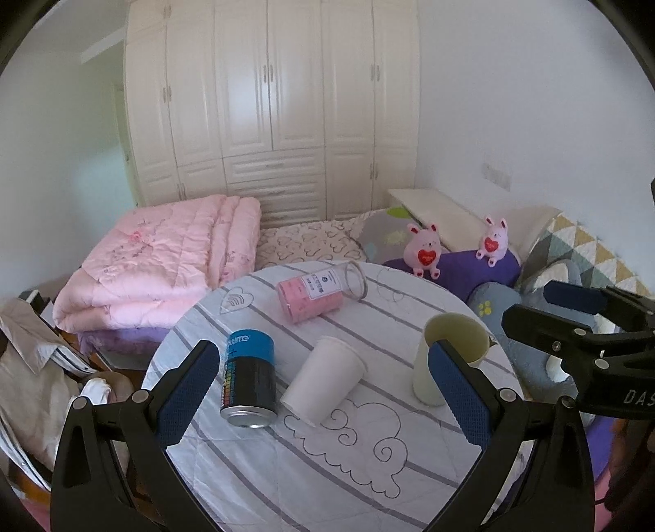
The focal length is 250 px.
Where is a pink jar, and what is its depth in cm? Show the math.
Pixel: (308, 296)
Endpoints: (281, 304), (364, 275)
Apparent span = √((364 - 281)² + (304 - 275)²) = 88 px
Real span ≈ 13.8 cm
Depth = focal length · real span / apparent span = 250 · 13.8 / 88 = 39.2 cm
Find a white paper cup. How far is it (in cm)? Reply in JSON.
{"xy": [333, 368], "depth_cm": 25.7}
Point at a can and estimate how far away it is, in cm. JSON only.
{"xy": [249, 388], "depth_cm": 23.5}
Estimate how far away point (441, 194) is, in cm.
165.7
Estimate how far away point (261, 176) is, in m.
1.819
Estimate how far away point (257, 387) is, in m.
0.241
